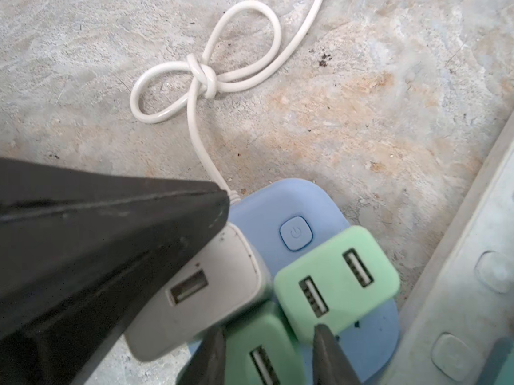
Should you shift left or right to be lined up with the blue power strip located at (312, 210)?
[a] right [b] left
[a]
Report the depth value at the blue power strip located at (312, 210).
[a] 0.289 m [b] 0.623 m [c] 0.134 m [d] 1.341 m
[c]
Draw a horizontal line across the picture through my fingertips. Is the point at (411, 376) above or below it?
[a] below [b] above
[a]
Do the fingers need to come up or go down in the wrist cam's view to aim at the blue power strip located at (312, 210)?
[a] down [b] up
[b]
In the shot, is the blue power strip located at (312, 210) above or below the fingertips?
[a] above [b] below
[a]
